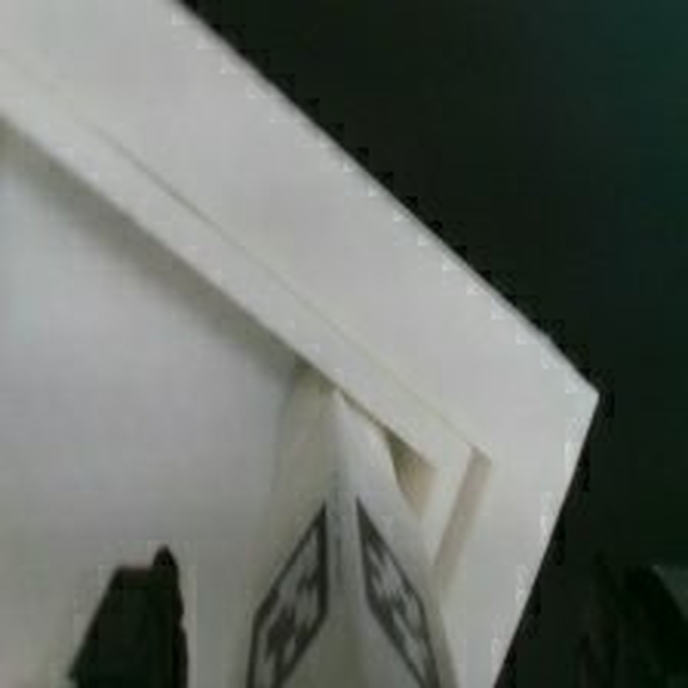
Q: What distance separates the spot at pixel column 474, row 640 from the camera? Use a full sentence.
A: The camera depth at the spot at pixel column 474, row 640 is 4.9 in.
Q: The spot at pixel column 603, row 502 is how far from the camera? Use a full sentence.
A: In this image, the depth of the spot at pixel column 603, row 502 is roughly 6.1 in.
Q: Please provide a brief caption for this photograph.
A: Marked part at a white panel's corner
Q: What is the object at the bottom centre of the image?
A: It is a pale, angular piece bearing black-and-white square markers on its faces.
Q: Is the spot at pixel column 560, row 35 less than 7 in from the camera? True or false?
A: True.
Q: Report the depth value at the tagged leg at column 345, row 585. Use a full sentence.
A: From the viewpoint of this photo, the tagged leg at column 345, row 585 is 2.9 in away.
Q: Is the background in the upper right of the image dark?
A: Yes, it is dark.
